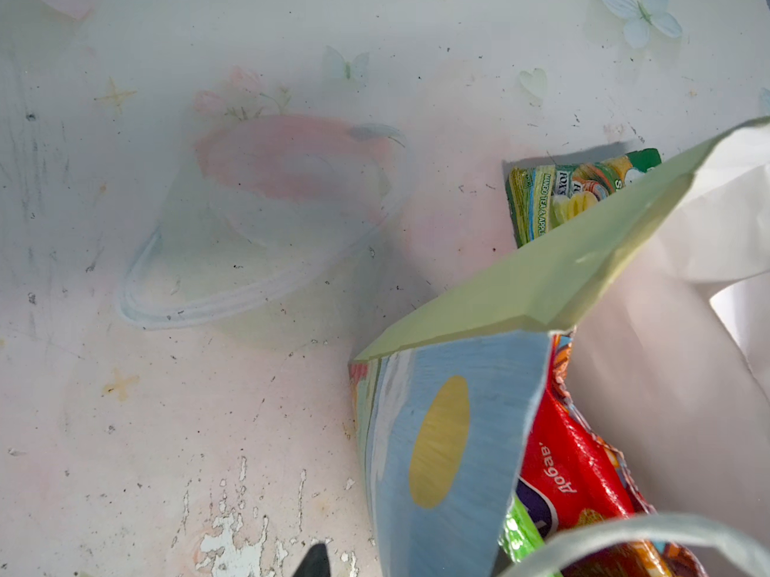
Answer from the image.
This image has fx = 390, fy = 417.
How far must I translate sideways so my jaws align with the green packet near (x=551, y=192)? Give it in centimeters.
right by 13.4
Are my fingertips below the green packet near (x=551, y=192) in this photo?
yes
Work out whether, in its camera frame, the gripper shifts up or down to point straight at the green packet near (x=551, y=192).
up
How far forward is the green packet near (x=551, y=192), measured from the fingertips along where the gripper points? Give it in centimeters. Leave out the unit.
30.5
